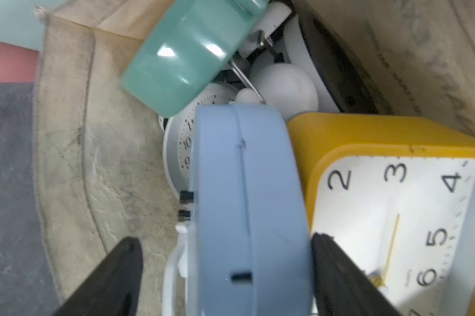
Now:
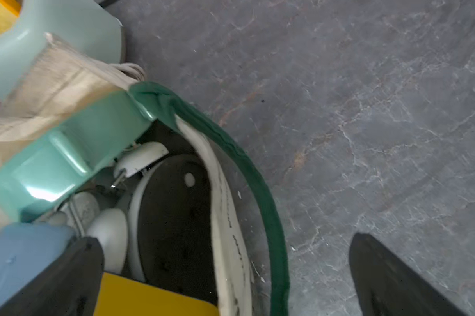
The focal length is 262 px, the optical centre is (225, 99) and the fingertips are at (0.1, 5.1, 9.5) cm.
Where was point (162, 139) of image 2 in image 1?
out of view
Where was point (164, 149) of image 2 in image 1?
[287, 8]
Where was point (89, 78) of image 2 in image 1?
out of view
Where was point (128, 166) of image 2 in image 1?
[266, 25]
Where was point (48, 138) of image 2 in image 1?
out of view
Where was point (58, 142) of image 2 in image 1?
out of view
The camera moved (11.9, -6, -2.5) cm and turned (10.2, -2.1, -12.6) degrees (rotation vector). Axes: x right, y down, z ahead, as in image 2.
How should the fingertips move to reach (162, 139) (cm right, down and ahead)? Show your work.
Same point in image 1: out of view, so can't triangulate
Depth ≈ 25.2 cm
Right of the camera ≈ -6.0 cm
Down from the camera ≈ 3.6 cm
Offset = (right, down, depth) - fingertips = (-6.0, 3.6, 25.2) - (0.1, 5.1, 9.5) = (-6.1, -1.5, 15.7) cm
Between the fingers? no
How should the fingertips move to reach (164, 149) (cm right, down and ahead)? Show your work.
Same point in image 1: (287, 8)
Lens distortion: small
With the camera's turn undone = (287, 8) rotated by (-10.2, 2.1, 12.6) degrees = (307, 73)
Shift in x = 307 - 164 = 143 px
Pixels from centre = 307 - 225 = 82 px
Depth = (focal length × move right - pixels from centre × move ahead) / shift = (262 × 11.9 - 82 × (-2.5)) / 143 = (3117.8 - (-205)) / 143 = 3322.8 / 143 = 23.2 cm
Right of the camera ≈ -5.4 cm
Down from the camera ≈ 4.1 cm
Offset = (right, down, depth) - fingertips = (-5.4, 4.1, 23.2) - (0.1, 5.1, 9.5) = (-5.5, -1.0, 13.7) cm
Between the fingers? no
